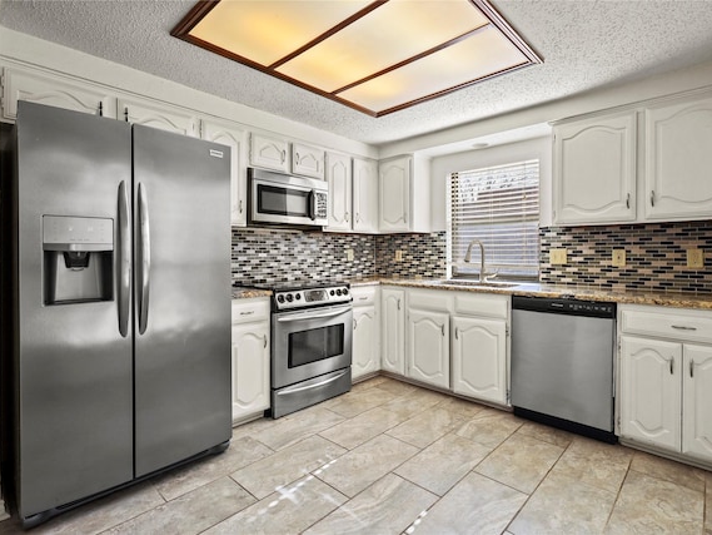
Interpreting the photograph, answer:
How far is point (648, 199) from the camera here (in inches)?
100

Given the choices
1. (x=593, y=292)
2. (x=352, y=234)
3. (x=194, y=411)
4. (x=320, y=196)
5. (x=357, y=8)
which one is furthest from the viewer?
(x=352, y=234)

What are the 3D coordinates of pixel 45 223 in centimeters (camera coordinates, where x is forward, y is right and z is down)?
(173, -133, -19)

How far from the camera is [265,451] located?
2.42 metres

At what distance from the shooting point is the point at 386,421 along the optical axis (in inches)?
112

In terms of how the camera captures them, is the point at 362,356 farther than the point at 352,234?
No

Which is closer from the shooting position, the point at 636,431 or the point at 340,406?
the point at 636,431

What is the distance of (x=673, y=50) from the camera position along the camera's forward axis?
87.1 inches

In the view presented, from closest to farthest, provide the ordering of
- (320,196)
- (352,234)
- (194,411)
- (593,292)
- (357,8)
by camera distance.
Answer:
(357,8)
(194,411)
(593,292)
(320,196)
(352,234)

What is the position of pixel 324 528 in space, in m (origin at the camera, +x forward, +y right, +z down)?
(1.74, -0.13, 1.12)

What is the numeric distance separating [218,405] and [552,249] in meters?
2.74

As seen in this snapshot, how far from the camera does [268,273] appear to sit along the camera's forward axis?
3522 millimetres

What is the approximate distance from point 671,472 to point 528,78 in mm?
2399

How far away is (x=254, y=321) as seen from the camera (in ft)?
9.23

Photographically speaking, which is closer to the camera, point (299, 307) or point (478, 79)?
point (478, 79)

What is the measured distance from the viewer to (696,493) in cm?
200

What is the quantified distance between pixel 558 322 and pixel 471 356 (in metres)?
0.72

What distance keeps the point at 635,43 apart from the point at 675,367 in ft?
5.80

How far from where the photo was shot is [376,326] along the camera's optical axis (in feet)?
12.4

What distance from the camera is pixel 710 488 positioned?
6.72ft

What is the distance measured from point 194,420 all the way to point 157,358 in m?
0.42

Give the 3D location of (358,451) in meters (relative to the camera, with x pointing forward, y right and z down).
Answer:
(2.41, 0.01, 1.10)

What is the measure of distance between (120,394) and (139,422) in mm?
183
